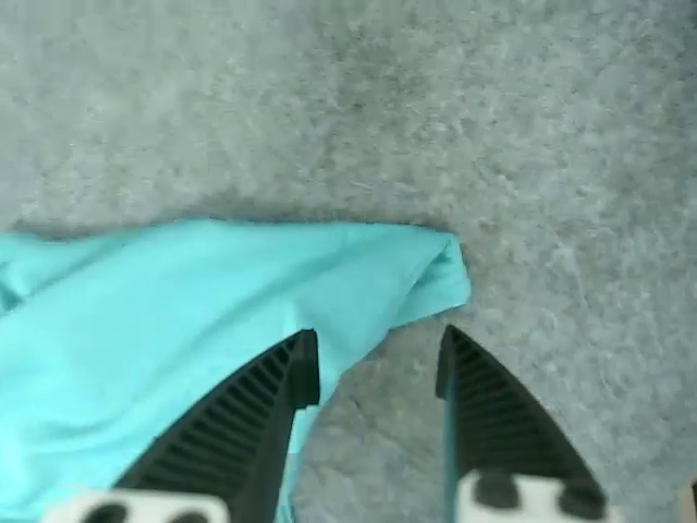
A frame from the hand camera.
lens-to-teal shirt at [206, 293] distance (millimeters) = 264
direct distance the teal shirt at [206, 293]–the surface at [117, 325] (millimeters) = 52
the surface at [222, 444] vs the surface at [435, 121] nearer camera = surface at [222, 444]
range to the surface at [117, 325] (millimeters) = 266
the surface at [217, 251] depth (from camera) (millimeters) = 261
